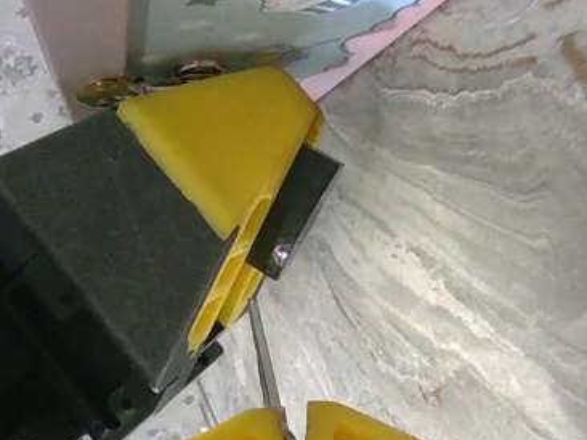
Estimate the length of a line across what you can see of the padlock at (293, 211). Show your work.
True size ~ 3.1 cm
Edge pixels: (263, 272), (322, 153)
Apparent size = sqrt((322 - 263)**2 + (272 - 153)**2) = 133 px
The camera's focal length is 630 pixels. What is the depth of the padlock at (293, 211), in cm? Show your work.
Depth = focal length * true size / apparent size = 630 * 3.1 / 133 = 14.7 cm
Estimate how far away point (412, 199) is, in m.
0.145
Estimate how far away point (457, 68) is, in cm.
12.0
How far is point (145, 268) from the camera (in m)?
0.114
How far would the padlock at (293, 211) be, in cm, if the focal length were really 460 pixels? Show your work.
Depth = focal length * true size / apparent size = 460 * 3.1 / 133 = 10.7 cm
